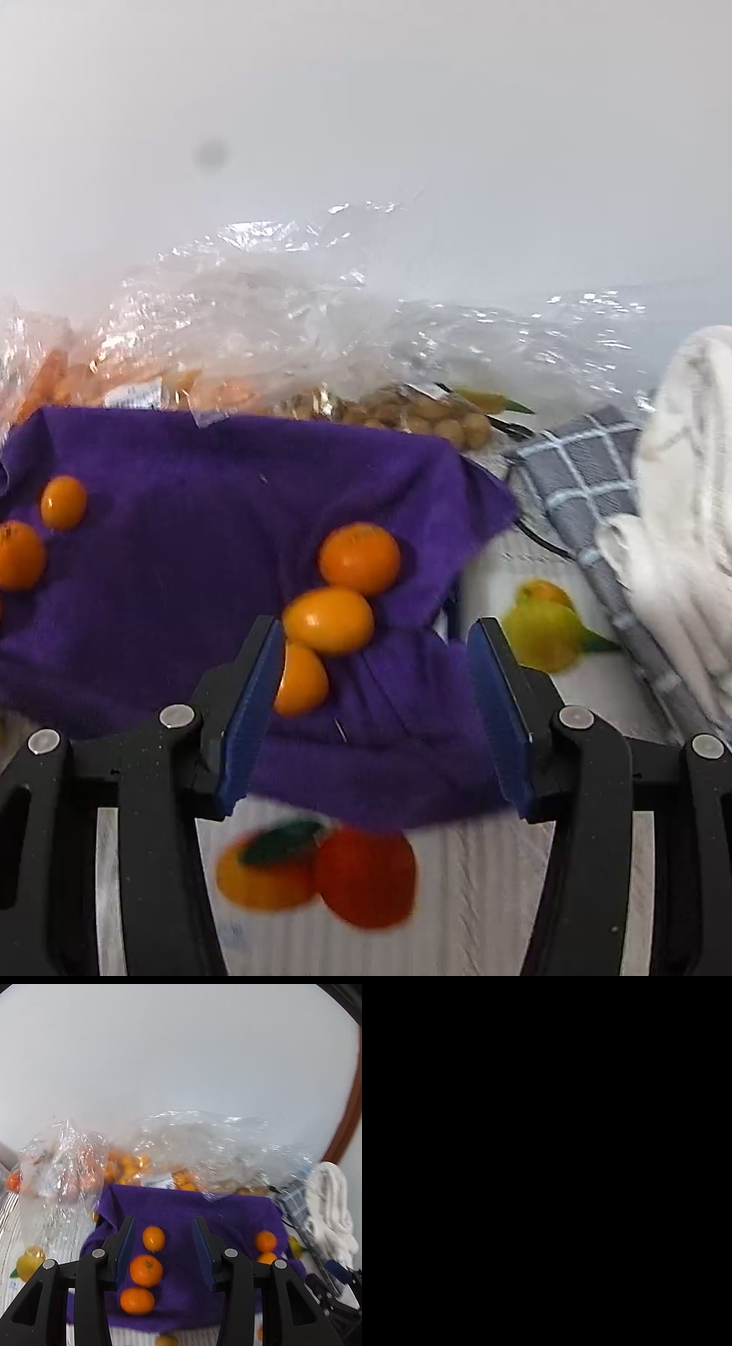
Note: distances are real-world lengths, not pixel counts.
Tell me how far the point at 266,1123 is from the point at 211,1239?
0.284 meters

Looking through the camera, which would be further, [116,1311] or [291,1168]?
[291,1168]

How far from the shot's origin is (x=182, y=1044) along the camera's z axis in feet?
0.830

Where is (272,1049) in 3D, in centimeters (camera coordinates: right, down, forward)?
(20.3, -25.1, 26.8)

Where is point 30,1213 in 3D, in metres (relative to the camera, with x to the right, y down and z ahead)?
(-0.261, 0.080, 0.205)

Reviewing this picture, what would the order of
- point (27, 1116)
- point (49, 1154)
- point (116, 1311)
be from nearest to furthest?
point (116, 1311)
point (49, 1154)
point (27, 1116)

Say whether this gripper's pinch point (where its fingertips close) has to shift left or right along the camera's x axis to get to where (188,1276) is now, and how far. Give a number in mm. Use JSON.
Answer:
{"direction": "right", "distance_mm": 26}

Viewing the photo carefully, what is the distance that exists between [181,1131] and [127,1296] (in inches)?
11.23

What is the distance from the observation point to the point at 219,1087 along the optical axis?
31.5 cm

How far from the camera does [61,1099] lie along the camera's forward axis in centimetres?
26.5

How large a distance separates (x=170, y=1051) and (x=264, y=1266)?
0.322m

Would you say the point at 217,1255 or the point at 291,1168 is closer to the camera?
the point at 217,1255

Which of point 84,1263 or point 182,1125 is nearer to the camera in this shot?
point 84,1263

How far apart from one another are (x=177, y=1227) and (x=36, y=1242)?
0.234 m

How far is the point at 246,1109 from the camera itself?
35.3 centimetres

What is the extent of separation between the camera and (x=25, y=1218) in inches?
7.60

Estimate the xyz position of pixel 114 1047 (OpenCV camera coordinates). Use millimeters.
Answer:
(-110, -211, 233)

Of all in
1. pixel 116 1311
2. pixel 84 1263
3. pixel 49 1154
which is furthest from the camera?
pixel 49 1154

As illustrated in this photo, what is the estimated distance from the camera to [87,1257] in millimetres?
63

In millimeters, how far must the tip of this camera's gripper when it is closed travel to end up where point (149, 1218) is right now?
151

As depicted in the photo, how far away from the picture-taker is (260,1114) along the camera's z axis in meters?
0.366

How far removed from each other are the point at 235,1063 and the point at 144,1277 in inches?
15.29

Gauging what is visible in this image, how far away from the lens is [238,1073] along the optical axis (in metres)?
0.300

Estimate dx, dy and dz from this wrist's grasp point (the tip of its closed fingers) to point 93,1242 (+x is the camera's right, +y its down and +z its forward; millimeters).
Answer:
(-96, 53, 50)

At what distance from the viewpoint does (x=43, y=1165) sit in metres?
0.214

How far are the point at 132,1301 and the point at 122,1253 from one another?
12.4 centimetres

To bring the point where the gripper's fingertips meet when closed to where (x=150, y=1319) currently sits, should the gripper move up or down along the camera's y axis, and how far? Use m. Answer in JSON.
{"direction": "down", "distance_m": 0.127}
